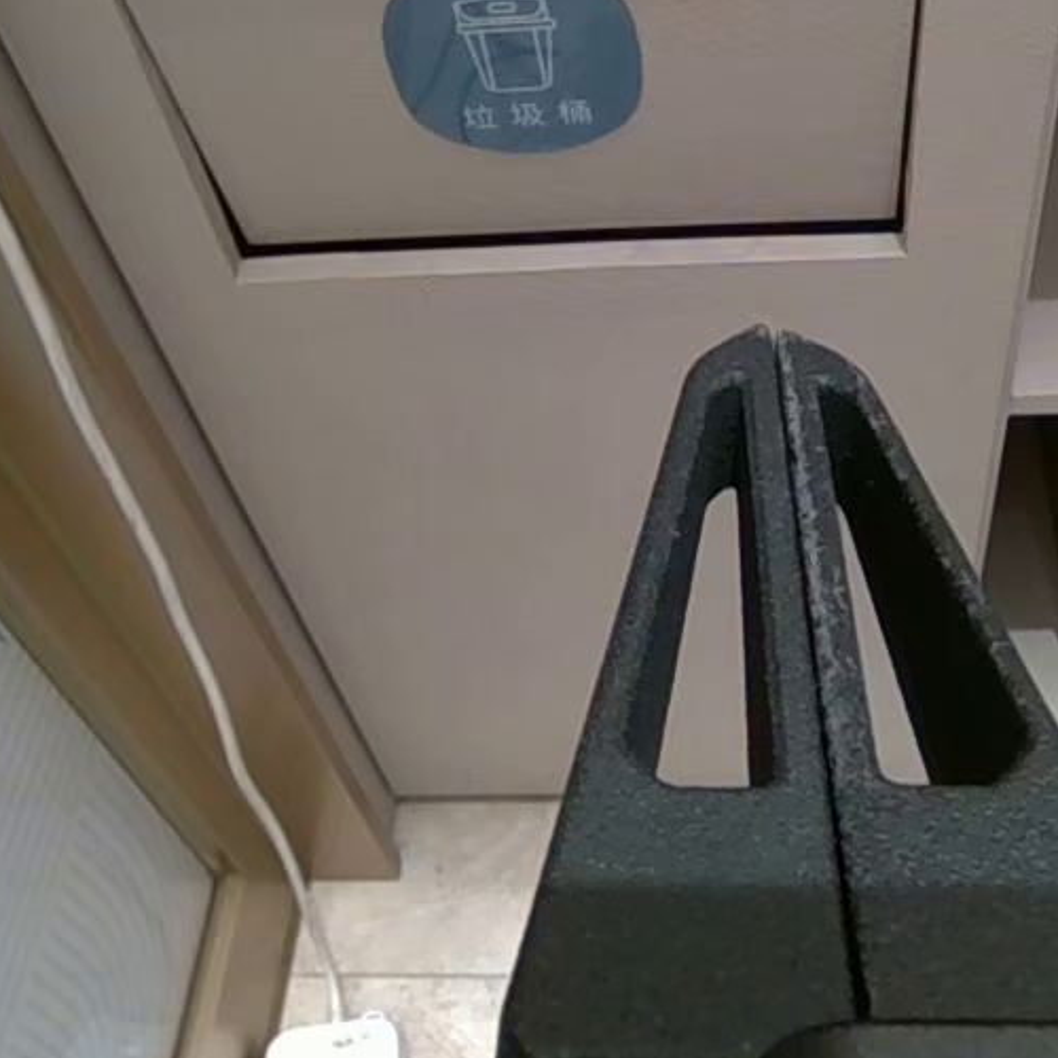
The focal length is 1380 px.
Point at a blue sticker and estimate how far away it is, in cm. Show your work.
Position in the image: (508, 28)
Endpoints: (386, 55), (640, 55)
Size in pixels = 640 - 386 = 254 px
True size: about 10.0 cm
Distance = focal length * true size / size in pixels = 1380 * 10.0 / 254 = 54.3 cm
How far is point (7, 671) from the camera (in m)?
0.680
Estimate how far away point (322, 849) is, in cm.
102.3
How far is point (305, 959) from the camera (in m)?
1.019
